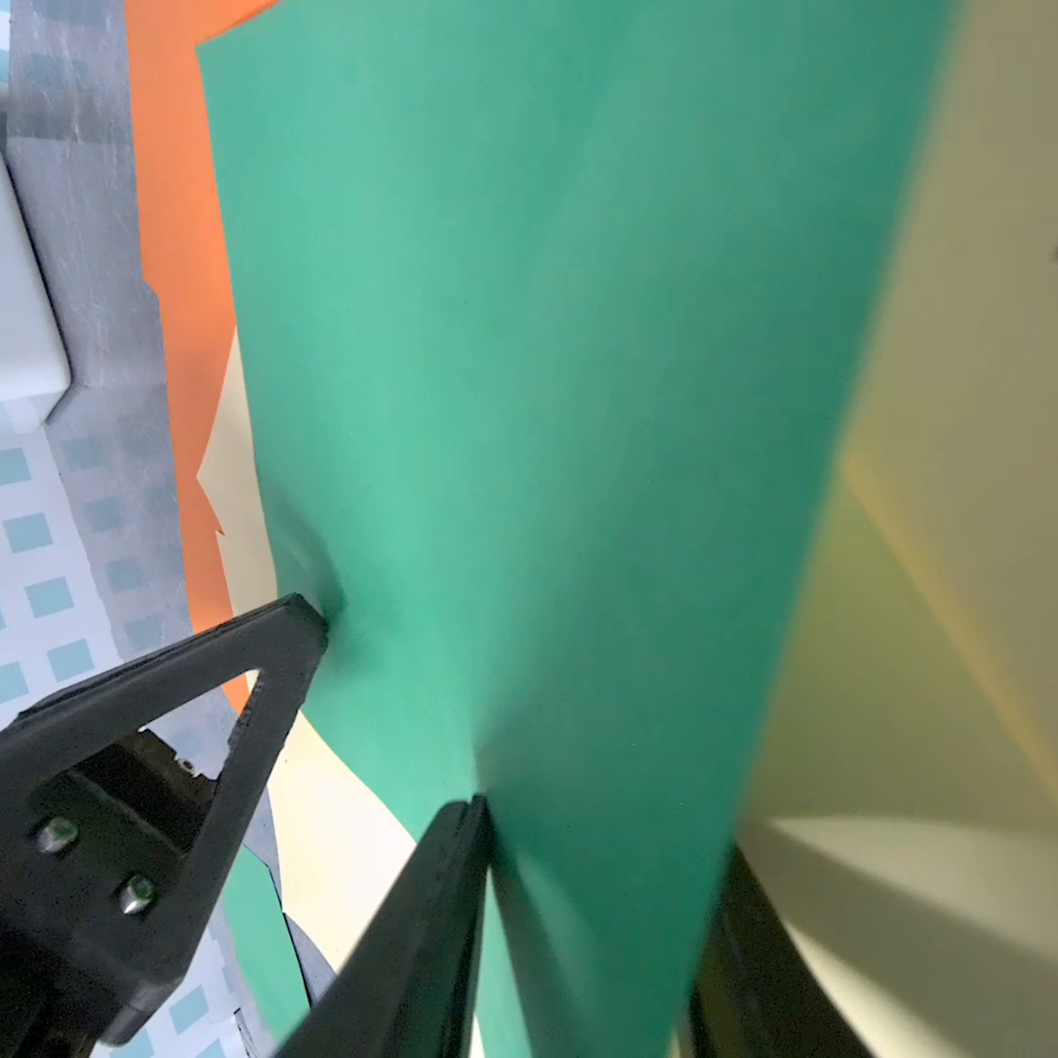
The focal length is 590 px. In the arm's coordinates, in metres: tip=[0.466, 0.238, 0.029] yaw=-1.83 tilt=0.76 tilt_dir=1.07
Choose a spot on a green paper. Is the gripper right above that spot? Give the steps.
Green paper: pixel (562, 211)
Spot straight below the gripper: (633, 795)
Error right in the image ≈ -0.002 m
Error up in the image ≈ 0.087 m
Image right, in the arm's axes = (cos(yaw), sin(yaw)) = (cos(-1.83), sin(-1.83)) = (-0.256, -0.967)
Image up, in the arm's axes = (-sin(yaw), cos(yaw)) = (0.967, -0.256)
Move = error right * image right + error up * image up = -0.002 * (-0.256, -0.967) + 0.087 * (0.967, -0.256) = (0.085, -0.020) m
Target = tip + move = (0.466, 0.238) + (0.085, -0.020) = (0.551, 0.218) m
Distance to move = sqrt(0.085^2 + (-0.020)^2) = 0.087 m
Lined up (within 0.02 m)? 0.087 >= 0.02, so no
